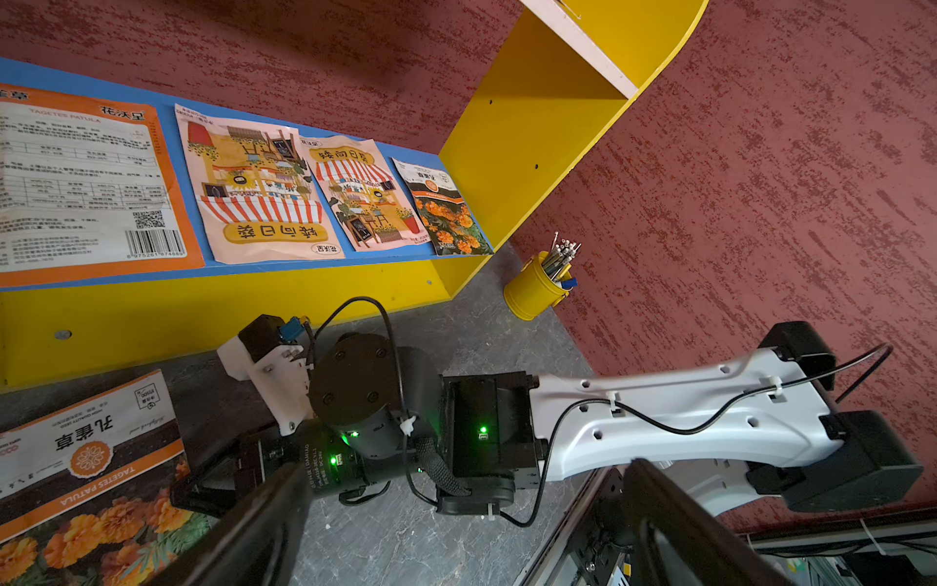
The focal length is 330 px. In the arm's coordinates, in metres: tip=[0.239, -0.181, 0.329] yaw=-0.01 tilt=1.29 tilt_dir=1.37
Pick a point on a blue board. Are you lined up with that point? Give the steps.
Blue board: at (415, 253)
Going straight down, the gripper lands at: (309, 555)
Offset right in the image ≈ 0.037 m
Offset up in the image ≈ 0.287 m
Image right, in the arm's axes = (cos(yaw), sin(yaw)) = (cos(-0.01), sin(-0.01)) = (1.000, -0.010)
Image up, in the arm's axes = (-sin(yaw), cos(yaw)) = (0.010, 1.000)
Move = offset right × image right + offset up × image up = 0.037 × (1.000, -0.010) + 0.287 × (0.010, 1.000) = (0.040, 0.287) m
Target = tip + move = (0.239, -0.181) + (0.040, 0.287) = (0.279, 0.106) m
Length of the move = √(0.040² + 0.287²) = 0.290 m
Lined up (within 0.02 m)? 0.290 ≥ 0.02, so no
